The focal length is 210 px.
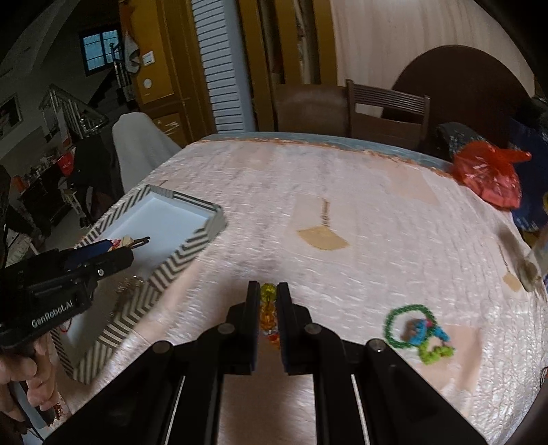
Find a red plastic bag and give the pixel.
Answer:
[490, 175]

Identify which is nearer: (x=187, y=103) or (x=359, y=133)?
(x=359, y=133)

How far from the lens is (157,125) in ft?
3.58

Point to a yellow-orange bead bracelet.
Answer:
(268, 313)

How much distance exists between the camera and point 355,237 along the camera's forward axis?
0.911 feet

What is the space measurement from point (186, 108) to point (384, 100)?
1.02 meters

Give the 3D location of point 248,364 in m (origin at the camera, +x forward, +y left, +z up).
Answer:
(0.066, 0.006, -0.047)

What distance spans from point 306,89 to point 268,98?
219 millimetres

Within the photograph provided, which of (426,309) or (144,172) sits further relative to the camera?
(144,172)

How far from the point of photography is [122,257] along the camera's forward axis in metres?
0.15

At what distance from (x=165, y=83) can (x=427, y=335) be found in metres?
1.41

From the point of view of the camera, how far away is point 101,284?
0.26 m

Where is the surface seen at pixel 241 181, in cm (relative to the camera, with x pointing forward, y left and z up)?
(41.4, 4.7, 10.6)

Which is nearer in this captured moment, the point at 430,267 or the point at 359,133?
the point at 430,267

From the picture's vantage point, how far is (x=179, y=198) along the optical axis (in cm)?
35.0

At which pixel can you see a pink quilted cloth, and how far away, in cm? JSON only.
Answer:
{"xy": [343, 192], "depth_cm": 35.4}

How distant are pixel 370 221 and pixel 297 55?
2.996 ft

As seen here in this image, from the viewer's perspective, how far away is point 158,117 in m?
1.05

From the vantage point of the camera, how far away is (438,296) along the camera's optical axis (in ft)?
0.62

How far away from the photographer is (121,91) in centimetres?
232.4
